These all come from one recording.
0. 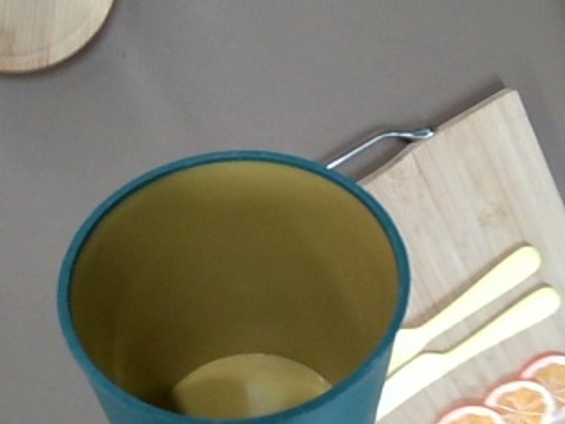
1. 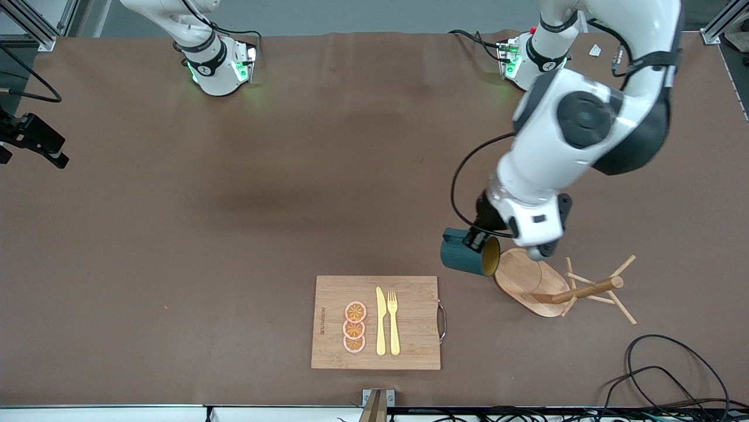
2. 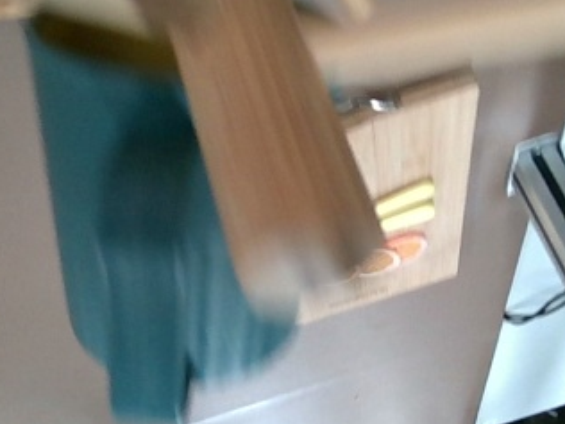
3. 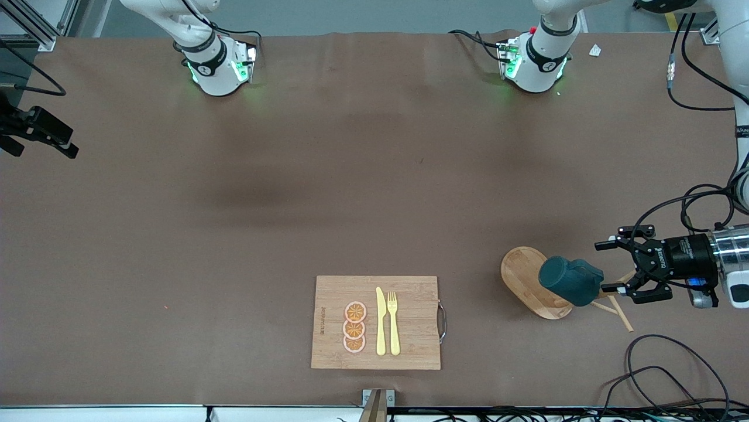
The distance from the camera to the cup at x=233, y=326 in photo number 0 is 21.9cm.
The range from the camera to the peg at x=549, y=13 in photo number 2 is 15.9cm.
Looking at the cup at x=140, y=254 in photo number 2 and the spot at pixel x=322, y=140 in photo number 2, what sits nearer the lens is the spot at pixel x=322, y=140 in photo number 2.
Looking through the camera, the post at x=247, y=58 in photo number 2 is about 13.4cm away.
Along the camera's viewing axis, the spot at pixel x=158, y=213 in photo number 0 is 18.5cm out.
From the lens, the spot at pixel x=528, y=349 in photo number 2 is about 120.0cm away.
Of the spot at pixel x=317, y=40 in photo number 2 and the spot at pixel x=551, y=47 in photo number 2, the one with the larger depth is the spot at pixel x=551, y=47 in photo number 2.
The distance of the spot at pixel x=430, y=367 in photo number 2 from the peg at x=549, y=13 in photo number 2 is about 103.8cm.
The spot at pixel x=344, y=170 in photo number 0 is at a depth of 48.8cm.
